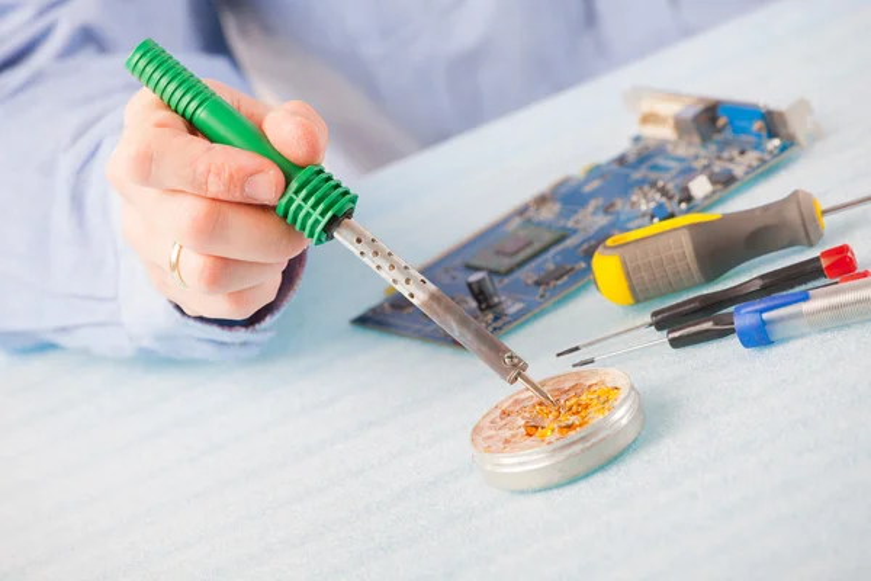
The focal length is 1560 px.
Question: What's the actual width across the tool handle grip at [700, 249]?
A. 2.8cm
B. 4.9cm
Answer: A

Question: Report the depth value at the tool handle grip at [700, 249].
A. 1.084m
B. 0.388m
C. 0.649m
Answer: C

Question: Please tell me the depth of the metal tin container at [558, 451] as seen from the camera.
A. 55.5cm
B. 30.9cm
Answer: A

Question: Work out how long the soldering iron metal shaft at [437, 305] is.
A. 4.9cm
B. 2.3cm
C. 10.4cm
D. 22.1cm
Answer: C

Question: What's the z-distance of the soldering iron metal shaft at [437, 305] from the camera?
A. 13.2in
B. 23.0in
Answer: B

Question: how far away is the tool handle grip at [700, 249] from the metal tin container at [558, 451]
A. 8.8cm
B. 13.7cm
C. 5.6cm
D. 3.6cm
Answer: B

